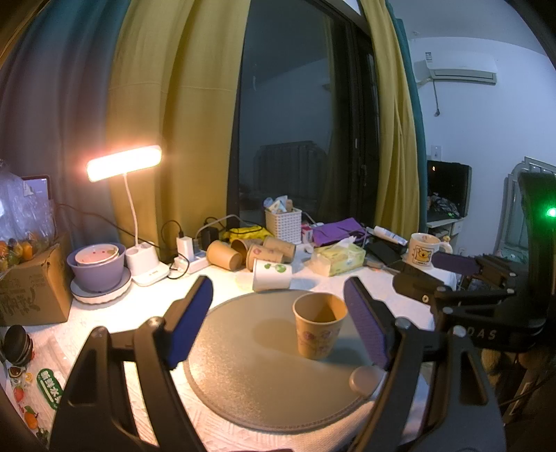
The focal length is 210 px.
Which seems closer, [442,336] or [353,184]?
[442,336]

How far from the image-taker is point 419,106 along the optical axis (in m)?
1.003

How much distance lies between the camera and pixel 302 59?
94.0 centimetres

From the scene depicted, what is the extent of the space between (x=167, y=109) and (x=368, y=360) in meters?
0.708

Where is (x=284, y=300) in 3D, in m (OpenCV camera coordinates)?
(0.015, 0.157, 0.424)

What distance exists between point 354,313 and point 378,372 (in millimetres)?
217

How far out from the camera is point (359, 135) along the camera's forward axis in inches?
45.67

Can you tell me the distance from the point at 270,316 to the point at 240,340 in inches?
3.23

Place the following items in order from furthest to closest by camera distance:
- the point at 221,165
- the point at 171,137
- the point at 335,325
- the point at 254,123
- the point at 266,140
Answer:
1. the point at 266,140
2. the point at 254,123
3. the point at 221,165
4. the point at 171,137
5. the point at 335,325

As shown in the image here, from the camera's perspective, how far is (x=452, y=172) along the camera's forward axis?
1.346 meters

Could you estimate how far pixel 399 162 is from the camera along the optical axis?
1.070 metres

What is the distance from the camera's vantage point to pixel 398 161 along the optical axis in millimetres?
1070

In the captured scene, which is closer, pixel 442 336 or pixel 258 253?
pixel 442 336

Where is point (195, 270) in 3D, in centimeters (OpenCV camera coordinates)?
(-22.1, 12.2, 53.9)

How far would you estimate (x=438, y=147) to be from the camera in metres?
1.559

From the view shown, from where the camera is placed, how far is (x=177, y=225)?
55.1 centimetres

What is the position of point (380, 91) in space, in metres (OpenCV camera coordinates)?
(0.621, -0.805, 0.990)

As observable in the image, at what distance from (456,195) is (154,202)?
2.010 metres

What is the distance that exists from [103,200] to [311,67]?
1238 millimetres

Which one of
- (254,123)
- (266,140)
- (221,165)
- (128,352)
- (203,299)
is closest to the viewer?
(128,352)

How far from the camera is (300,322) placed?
0.814ft

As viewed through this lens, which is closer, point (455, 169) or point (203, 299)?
point (203, 299)

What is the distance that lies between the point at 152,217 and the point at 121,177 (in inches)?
5.40
